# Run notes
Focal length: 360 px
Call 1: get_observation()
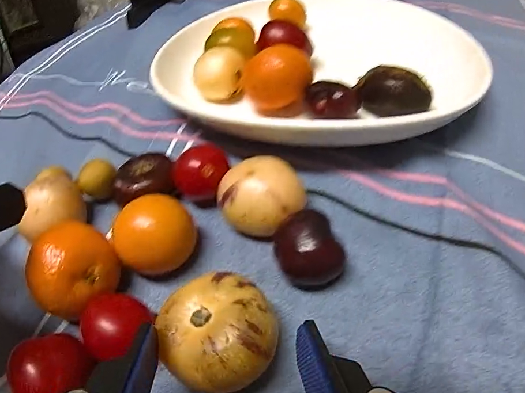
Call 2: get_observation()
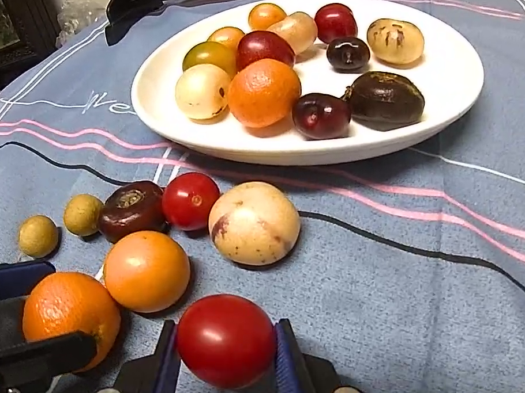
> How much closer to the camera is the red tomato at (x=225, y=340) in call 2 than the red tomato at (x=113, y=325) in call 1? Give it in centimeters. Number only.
2.7
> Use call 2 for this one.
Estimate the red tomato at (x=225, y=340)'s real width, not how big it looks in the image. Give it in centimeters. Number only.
3.2
